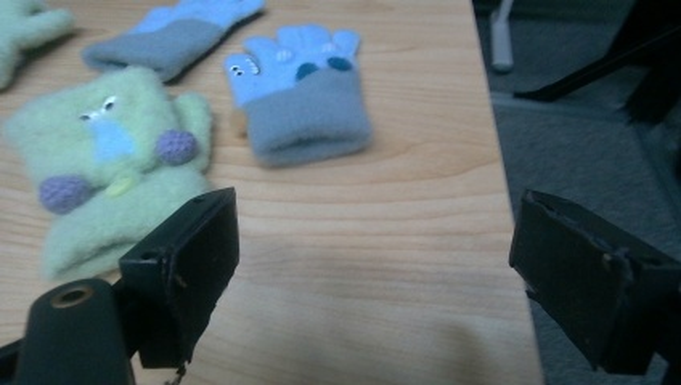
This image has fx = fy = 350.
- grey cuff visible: Yep
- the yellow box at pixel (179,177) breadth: Not found
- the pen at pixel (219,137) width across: Can't see any pen
